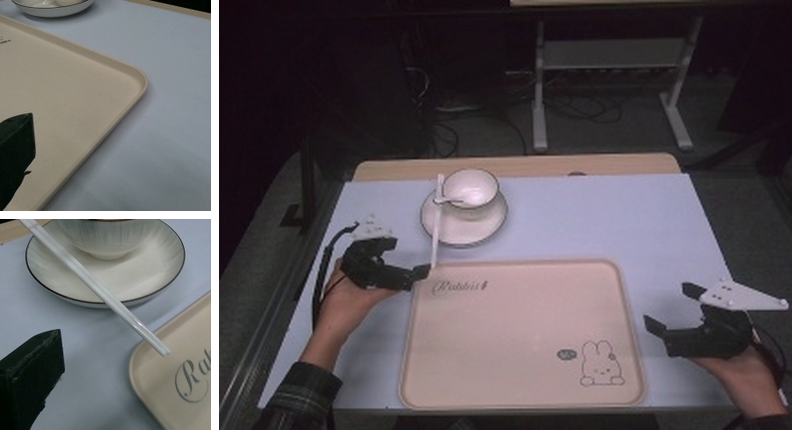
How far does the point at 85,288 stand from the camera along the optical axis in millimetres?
223

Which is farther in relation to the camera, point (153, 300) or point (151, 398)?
point (153, 300)

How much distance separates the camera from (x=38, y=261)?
0.230 m

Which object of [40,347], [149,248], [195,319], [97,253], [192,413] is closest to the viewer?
[40,347]

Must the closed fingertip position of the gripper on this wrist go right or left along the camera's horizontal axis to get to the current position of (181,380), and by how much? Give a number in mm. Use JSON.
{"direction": "right", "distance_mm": 39}

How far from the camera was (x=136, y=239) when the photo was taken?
20.0 cm

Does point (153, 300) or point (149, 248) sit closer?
point (153, 300)

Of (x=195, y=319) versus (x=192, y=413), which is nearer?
(x=192, y=413)

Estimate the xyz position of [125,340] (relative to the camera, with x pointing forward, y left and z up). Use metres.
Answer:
(0.191, -0.020, -0.016)

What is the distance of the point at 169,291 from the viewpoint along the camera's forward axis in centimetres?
22.4

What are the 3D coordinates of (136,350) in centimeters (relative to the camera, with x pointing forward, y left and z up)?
(17.0, -2.8, -2.3)

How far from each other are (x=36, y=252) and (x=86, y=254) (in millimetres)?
59

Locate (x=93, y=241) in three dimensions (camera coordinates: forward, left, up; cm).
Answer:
(19.6, 1.1, 8.4)

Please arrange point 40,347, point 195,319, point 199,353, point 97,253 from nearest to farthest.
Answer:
1. point 40,347
2. point 199,353
3. point 195,319
4. point 97,253

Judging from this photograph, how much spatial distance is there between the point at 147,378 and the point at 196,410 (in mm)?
48

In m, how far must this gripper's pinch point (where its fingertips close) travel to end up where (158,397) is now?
0.072

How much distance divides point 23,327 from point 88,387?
0.308ft

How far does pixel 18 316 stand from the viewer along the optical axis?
0.714ft

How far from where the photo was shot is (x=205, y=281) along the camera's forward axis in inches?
9.04

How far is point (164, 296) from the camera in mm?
221

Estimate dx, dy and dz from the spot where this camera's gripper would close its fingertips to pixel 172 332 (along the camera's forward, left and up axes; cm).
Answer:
(7.7, -4.1, 0.0)

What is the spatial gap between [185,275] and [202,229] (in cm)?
12.8

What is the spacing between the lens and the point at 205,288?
0.221 m

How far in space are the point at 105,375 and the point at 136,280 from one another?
0.115m

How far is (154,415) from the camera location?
0.141m

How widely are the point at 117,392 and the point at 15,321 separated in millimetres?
130

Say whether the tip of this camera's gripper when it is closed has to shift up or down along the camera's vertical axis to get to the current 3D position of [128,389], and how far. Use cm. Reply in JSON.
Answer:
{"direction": "down", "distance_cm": 4.9}
